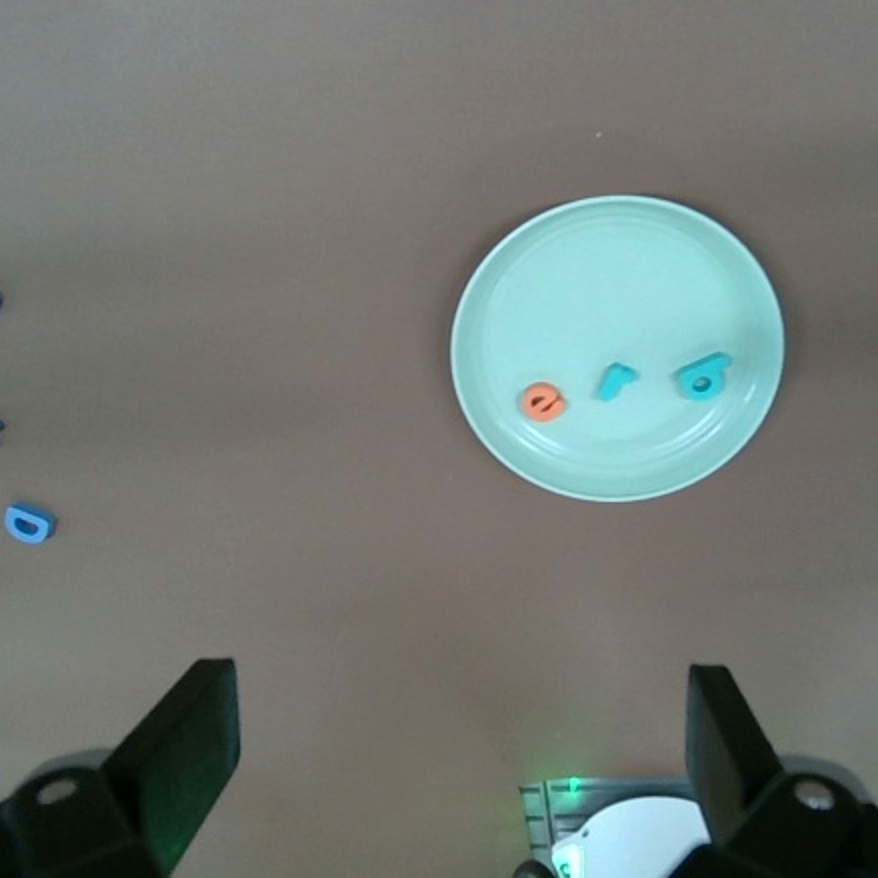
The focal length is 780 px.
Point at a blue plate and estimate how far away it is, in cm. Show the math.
Pixel: (621, 279)
Opposite edges: (453, 349), (783, 349)
Apparent span = 783 − 453 = 330 px
Actual span ≈ 20.0 cm
Depth = focal length × actual span ÷ apparent span = 780 × 20.0 ÷ 330 = 47.3 cm
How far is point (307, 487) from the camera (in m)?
0.550
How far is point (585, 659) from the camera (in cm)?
60.6
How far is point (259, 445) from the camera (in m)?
0.537
